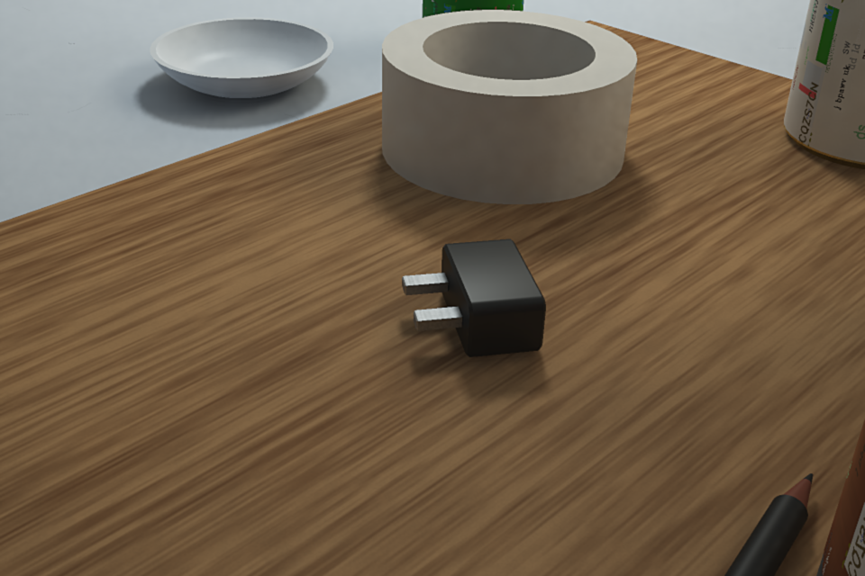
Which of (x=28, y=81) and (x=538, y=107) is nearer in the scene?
(x=538, y=107)

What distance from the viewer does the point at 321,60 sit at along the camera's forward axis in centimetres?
52.6

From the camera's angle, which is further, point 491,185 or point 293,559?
point 491,185

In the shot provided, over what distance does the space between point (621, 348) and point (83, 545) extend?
18.0cm

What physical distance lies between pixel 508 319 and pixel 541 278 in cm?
5.6

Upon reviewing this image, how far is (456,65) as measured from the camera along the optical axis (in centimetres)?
49.8

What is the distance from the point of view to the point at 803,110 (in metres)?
0.49

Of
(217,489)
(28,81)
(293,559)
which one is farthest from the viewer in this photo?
(28,81)

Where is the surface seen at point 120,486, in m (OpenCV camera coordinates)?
(-0.086, 0.055, 0.290)

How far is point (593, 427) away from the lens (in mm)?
317

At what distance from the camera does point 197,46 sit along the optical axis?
56.6 cm

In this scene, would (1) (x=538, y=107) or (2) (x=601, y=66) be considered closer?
(1) (x=538, y=107)

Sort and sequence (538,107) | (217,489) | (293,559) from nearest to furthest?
(293,559) → (217,489) → (538,107)

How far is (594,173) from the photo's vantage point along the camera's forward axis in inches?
17.61

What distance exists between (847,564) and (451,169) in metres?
0.27

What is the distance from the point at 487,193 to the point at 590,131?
0.05 metres

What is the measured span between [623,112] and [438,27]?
9.8cm

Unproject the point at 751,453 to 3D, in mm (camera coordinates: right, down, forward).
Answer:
(94, 49, 309)

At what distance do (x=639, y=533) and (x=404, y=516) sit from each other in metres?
0.06

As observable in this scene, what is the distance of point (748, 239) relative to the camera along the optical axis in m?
0.42

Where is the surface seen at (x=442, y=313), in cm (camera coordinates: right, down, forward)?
(0.3, 0.8, 34.5)

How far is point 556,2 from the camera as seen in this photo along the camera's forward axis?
0.69m

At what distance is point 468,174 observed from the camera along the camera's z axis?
436mm
